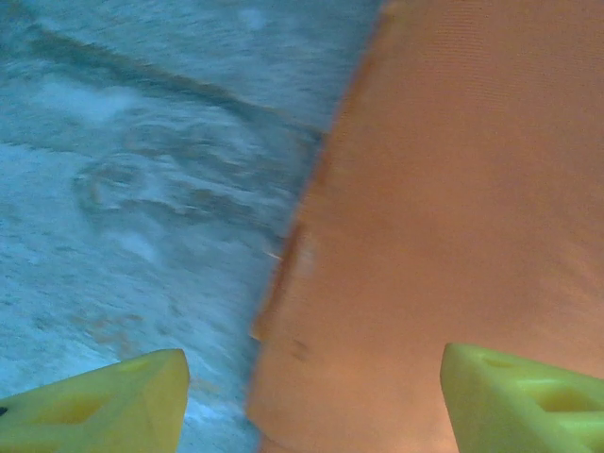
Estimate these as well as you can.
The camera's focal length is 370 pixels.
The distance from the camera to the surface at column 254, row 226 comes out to 0.174 m.
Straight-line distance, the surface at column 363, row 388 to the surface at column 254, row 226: 0.088 m.
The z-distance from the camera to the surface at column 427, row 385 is 0.171 m.
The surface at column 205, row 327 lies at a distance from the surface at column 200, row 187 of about 0.065 m.
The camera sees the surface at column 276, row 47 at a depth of 0.174 m.
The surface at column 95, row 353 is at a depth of 0.159 m.
